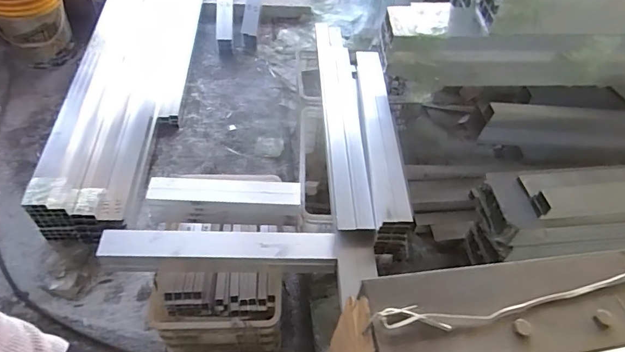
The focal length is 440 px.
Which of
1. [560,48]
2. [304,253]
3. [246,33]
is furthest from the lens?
[246,33]

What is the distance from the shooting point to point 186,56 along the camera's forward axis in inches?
93.12

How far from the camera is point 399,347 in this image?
0.601 m

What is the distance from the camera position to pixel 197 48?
2.211 m

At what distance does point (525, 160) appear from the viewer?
1615 millimetres

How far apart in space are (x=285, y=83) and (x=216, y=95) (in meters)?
0.322

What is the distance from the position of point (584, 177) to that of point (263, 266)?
2.890 feet

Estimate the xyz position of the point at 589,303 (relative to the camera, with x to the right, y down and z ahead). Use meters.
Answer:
(0.421, 0.194, 0.659)

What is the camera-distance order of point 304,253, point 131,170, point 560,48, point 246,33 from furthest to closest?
1. point 246,33
2. point 131,170
3. point 560,48
4. point 304,253

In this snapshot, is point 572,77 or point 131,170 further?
point 131,170

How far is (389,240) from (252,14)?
155.1 cm

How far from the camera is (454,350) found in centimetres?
60.8

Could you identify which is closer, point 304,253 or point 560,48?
point 304,253

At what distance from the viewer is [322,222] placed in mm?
1291

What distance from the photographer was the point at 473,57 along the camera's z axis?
1.303 meters

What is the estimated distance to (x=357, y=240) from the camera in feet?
3.887

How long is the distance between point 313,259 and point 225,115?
100.1cm

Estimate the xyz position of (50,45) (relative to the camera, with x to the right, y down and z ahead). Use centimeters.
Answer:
(-116.4, -58.0, 193.8)

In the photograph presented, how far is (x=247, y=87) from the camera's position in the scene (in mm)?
2031

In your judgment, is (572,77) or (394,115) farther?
(394,115)

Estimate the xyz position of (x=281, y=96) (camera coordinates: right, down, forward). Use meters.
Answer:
(-0.143, -0.367, 2.007)

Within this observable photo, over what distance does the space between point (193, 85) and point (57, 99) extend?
57.0 cm

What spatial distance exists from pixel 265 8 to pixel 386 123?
1331 mm
